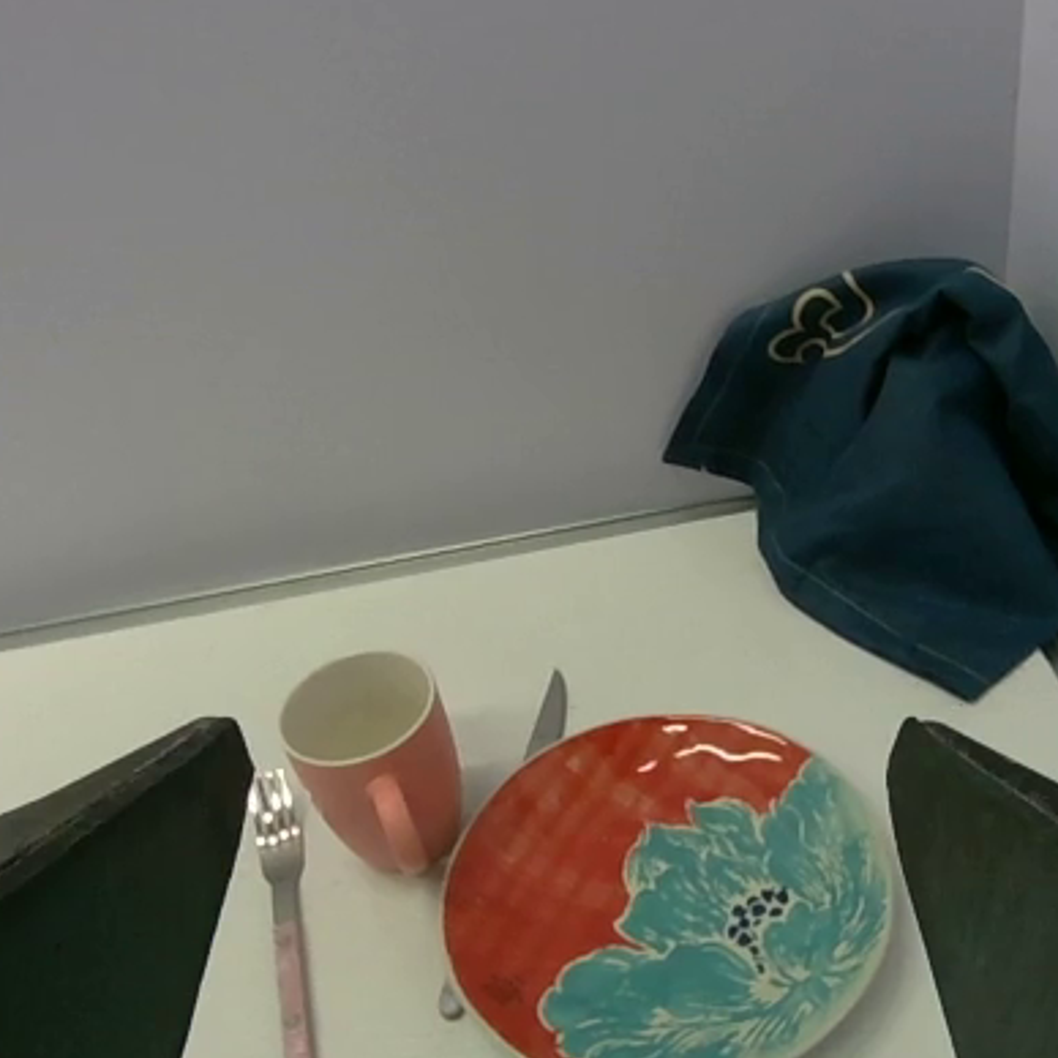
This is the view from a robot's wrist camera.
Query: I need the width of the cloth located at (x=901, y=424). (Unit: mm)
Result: 207 mm
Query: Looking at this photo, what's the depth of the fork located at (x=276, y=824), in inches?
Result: 24.4 in
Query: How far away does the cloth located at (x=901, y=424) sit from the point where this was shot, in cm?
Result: 64.3 cm
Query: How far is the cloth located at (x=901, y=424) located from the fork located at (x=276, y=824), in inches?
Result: 17.2 in
